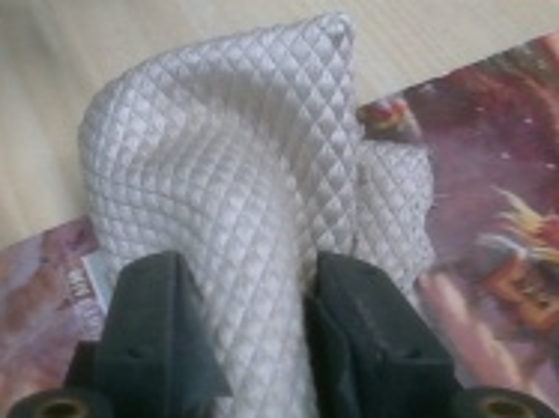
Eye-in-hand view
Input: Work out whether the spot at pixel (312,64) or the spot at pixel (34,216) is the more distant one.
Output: the spot at pixel (34,216)
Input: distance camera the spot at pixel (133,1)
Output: about 16.5 cm
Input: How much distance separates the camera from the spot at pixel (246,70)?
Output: about 9.5 cm
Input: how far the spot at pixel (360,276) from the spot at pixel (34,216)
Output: about 7.8 cm
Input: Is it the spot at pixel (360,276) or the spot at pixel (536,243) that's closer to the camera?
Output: the spot at pixel (360,276)
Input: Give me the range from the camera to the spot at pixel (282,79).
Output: about 9.5 cm
